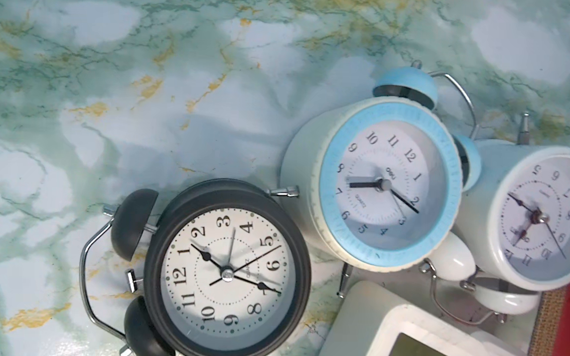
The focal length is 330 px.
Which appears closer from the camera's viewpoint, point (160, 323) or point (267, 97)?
point (160, 323)

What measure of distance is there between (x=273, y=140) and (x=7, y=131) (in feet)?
0.496

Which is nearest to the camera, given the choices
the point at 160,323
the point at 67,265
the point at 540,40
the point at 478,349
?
the point at 160,323

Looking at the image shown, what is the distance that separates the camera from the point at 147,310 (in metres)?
0.152

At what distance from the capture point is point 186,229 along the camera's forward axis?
162 millimetres

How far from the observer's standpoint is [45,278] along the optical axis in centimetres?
16.9

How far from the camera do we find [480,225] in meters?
0.199

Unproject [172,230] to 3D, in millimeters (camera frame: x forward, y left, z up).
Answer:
(154, 54, -24)

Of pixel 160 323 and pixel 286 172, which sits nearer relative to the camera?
pixel 160 323

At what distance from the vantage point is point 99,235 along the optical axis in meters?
0.178

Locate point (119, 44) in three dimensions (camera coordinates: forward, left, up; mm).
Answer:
(179, 94, 71)

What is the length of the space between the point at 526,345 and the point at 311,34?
0.856 ft

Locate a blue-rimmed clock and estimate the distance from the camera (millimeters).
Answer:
(388, 185), 180 millimeters

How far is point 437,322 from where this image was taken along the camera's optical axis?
0.637ft

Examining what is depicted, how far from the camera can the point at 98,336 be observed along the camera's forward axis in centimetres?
17.9

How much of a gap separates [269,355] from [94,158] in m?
0.159

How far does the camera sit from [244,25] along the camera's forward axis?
0.661ft

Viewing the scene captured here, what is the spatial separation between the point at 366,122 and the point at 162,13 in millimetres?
126
